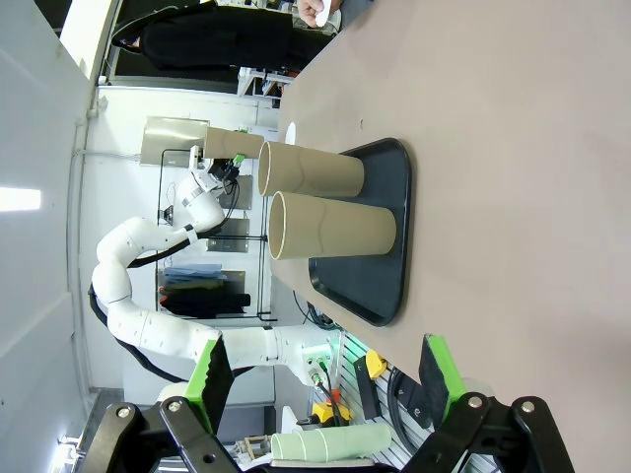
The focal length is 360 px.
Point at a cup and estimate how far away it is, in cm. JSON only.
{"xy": [290, 168], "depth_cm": 50.4}
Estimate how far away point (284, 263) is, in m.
0.971
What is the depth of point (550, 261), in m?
0.254
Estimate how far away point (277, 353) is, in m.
0.946
